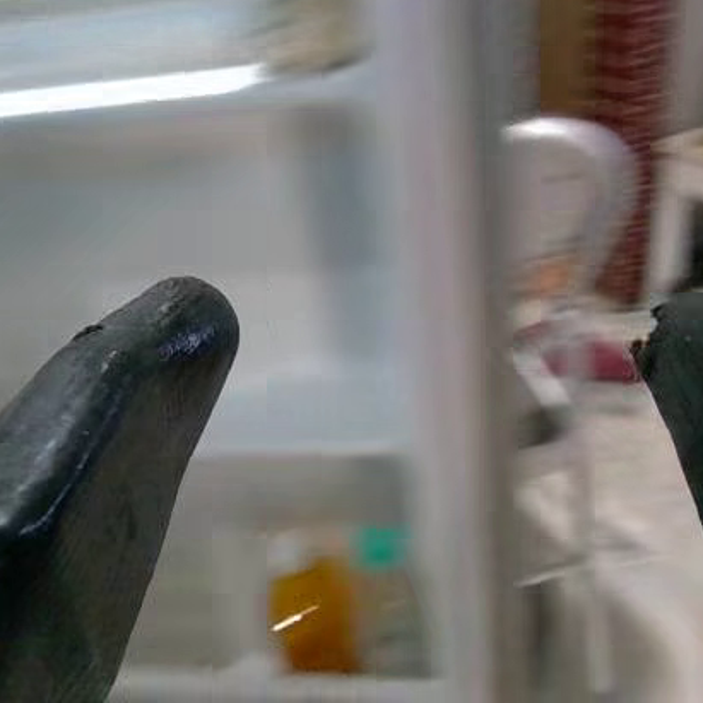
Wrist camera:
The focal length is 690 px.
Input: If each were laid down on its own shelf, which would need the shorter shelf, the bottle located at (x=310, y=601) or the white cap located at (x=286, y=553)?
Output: the white cap
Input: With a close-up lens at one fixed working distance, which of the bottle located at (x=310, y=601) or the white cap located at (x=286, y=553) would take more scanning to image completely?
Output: the bottle
